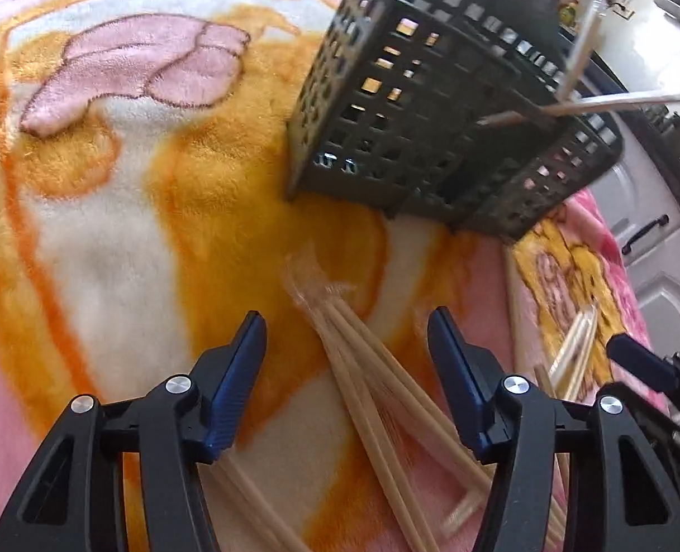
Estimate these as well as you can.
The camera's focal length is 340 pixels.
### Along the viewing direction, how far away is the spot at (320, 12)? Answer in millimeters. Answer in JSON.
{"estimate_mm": 308}

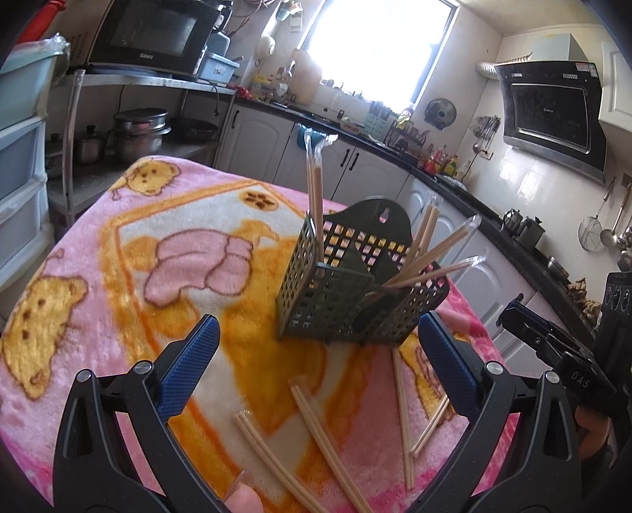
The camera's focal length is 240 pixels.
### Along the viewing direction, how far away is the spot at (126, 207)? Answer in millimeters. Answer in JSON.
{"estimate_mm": 312}

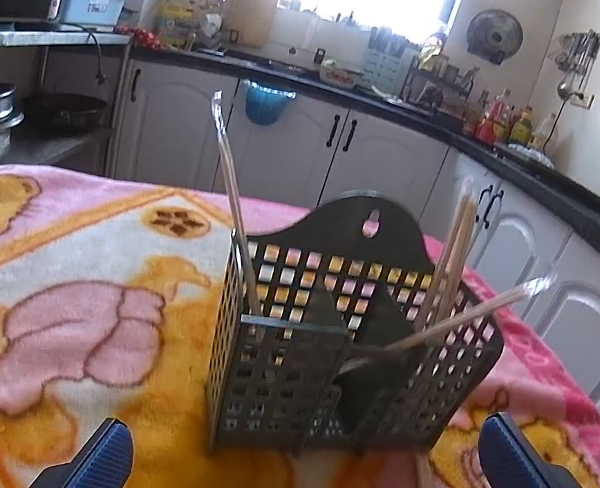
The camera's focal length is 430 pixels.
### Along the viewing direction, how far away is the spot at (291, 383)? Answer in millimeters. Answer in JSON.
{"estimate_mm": 233}

